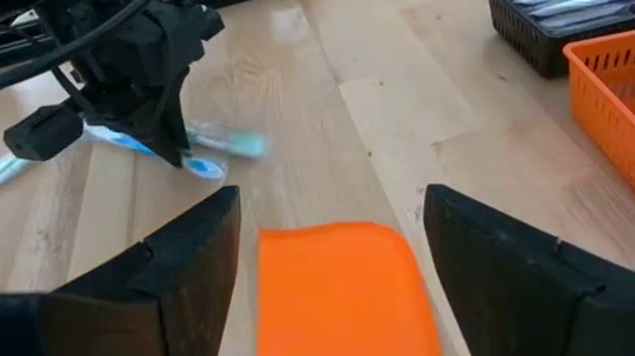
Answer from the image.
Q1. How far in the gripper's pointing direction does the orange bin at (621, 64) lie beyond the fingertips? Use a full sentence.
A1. In the pointing direction, the distance still to close between the jaws and the orange bin at (621, 64) is 8.4 inches.

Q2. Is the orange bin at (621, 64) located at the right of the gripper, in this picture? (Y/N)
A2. Y

